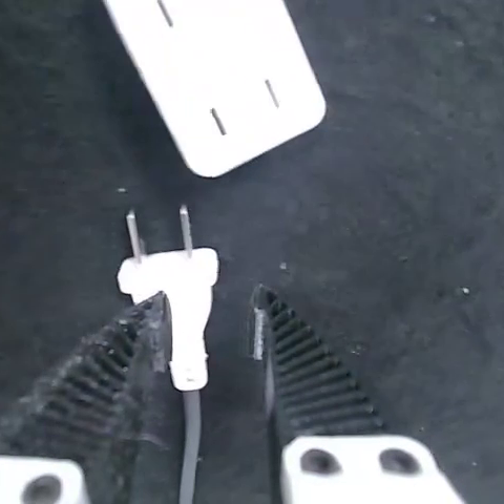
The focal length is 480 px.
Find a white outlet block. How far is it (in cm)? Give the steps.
Position in the image: (225, 68)
Edges: (150, 93), (292, 23)
Span in the image = sqrt((292 - 150)^2 + (93 - 23)^2) = 158 px
Real span ≈ 2.8 cm
Depth = focal length * real span / span in the image = 480 * 2.8 / 158 = 8.5 cm
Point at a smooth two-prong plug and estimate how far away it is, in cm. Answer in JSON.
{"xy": [185, 273], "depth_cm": 11.9}
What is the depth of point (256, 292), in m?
0.125
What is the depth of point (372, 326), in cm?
13.3
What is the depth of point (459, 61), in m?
0.111
